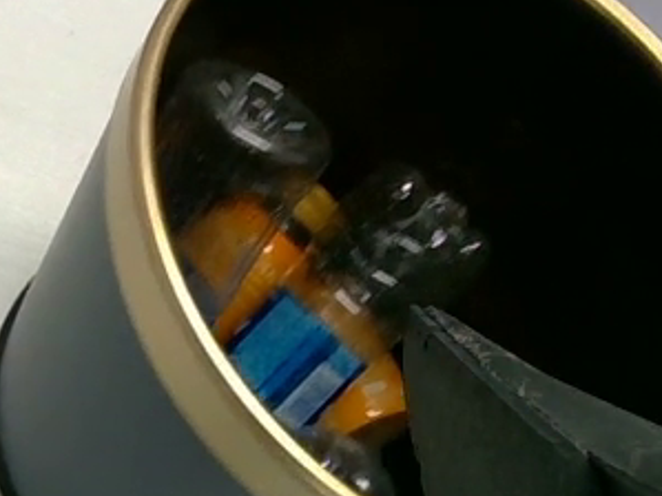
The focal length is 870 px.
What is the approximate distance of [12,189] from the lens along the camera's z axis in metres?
0.488

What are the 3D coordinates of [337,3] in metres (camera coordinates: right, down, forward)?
(0.002, -0.091, 0.327)

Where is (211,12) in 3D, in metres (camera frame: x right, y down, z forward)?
(-0.038, -0.075, 0.271)

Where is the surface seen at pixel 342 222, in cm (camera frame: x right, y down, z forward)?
(0.4, -1.1, 38.3)

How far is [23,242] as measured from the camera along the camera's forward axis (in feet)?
1.568

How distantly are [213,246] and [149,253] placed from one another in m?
0.136

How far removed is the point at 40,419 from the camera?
1.071 ft

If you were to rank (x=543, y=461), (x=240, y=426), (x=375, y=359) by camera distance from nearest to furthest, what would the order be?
1. (x=543, y=461)
2. (x=240, y=426)
3. (x=375, y=359)

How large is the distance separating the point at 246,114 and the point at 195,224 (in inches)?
1.96

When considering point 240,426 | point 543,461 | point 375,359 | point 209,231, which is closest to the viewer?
point 543,461

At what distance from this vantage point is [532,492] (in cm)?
9.7

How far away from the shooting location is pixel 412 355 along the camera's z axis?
146 millimetres

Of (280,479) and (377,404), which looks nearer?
(280,479)

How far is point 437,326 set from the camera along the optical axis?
0.444 feet

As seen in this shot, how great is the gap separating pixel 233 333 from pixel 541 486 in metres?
0.303

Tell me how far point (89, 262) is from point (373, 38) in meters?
0.157

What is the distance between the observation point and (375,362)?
416mm

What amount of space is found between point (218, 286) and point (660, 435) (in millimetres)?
275

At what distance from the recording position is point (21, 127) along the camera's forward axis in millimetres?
508

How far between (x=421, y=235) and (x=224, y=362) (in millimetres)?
187

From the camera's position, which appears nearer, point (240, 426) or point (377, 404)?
point (240, 426)

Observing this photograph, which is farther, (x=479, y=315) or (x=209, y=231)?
(x=479, y=315)

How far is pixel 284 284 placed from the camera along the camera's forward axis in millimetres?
391
